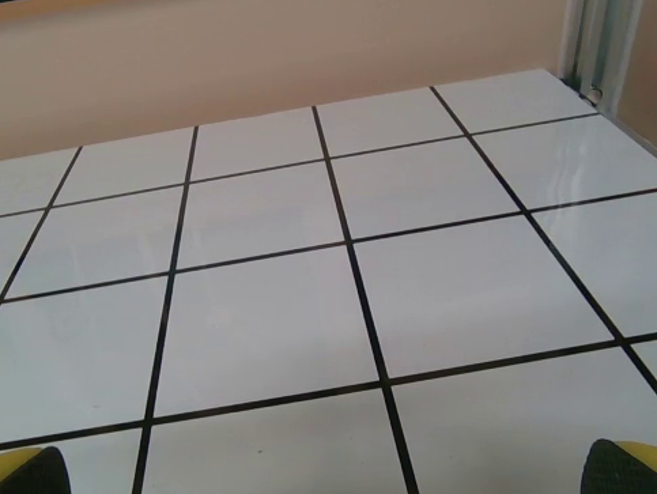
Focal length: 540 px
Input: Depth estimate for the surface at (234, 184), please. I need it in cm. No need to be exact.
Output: That's 37 centimeters.
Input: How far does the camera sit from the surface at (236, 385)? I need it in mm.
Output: 228 millimeters or so.
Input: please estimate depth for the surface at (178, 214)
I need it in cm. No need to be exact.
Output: The depth is 35 centimeters.
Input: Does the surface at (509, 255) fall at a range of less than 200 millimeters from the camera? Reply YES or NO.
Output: NO
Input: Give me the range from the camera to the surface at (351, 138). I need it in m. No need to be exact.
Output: 0.40 meters.
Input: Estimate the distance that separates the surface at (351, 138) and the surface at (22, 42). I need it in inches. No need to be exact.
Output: ~11 inches
